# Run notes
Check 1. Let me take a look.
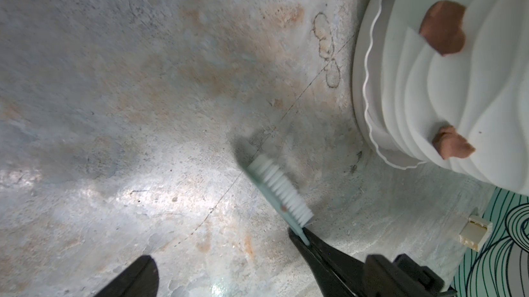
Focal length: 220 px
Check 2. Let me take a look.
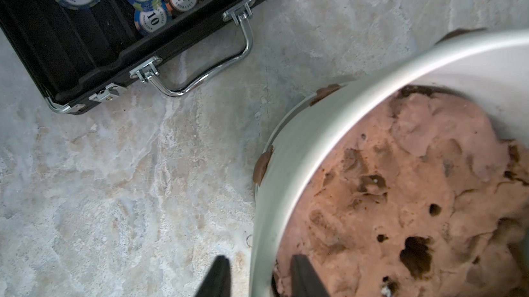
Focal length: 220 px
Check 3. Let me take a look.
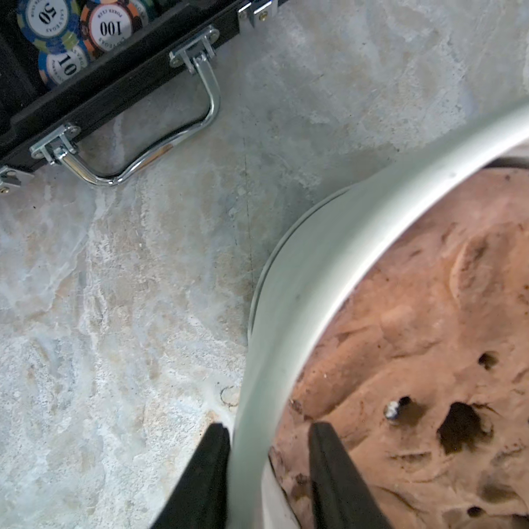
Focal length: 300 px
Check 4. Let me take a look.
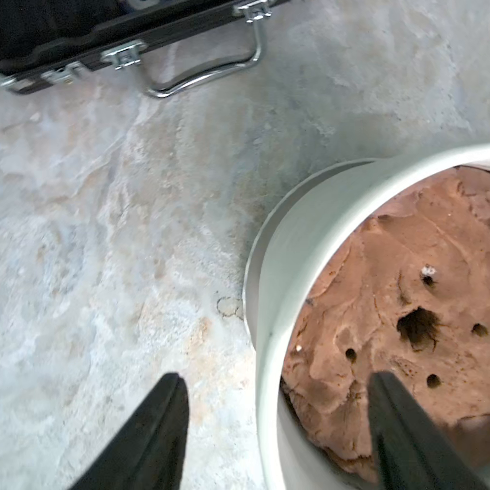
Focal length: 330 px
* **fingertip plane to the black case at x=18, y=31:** 21.7 centimetres
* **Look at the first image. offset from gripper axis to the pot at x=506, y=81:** 12.8 centimetres to the right / 6.4 centimetres up
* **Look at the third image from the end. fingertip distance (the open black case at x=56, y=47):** 27.7 centimetres
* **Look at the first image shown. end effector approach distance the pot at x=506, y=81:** 5.2 centimetres
